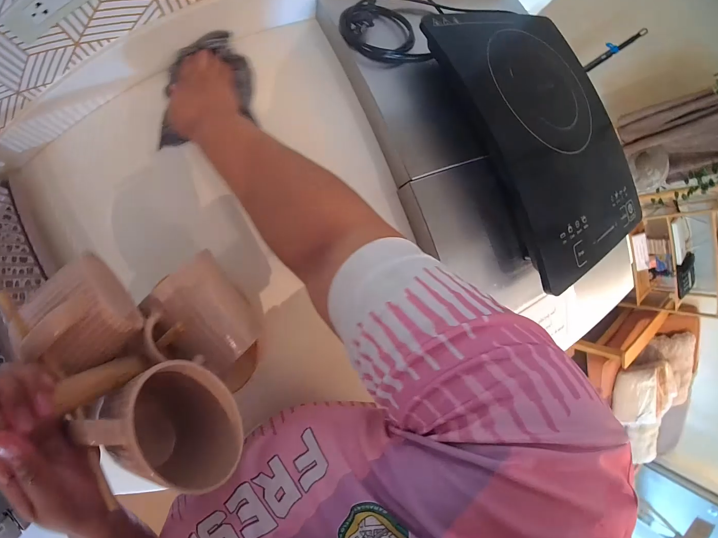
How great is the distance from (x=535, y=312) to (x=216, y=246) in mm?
418

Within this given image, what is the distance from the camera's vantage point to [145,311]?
0.693ft

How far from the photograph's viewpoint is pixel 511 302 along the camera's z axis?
388 mm

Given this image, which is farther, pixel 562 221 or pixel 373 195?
pixel 373 195

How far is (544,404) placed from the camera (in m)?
0.12

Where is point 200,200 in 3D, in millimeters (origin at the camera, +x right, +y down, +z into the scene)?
(-188, -83, 337)

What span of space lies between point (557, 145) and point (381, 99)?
0.22 metres

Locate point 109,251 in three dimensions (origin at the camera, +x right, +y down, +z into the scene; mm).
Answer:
(-318, -23, 312)

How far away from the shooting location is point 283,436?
0.737ft

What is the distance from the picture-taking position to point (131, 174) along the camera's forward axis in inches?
12.50

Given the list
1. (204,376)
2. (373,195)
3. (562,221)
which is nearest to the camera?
(204,376)

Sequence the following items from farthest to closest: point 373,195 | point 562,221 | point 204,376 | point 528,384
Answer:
point 373,195, point 562,221, point 204,376, point 528,384

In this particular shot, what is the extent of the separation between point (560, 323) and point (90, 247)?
0.67 metres

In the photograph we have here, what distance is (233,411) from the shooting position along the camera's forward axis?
19.5 centimetres

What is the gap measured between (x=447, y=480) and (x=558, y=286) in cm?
27.9

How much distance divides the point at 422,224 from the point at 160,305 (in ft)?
0.92

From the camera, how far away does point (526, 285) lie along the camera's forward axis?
0.39m

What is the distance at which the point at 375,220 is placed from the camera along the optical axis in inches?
10.36

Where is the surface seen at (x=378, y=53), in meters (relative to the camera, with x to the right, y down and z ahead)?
(0.030, -0.271, 0.329)

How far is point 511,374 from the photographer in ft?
0.45

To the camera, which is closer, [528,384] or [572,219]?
[528,384]

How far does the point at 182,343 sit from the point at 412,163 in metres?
0.30
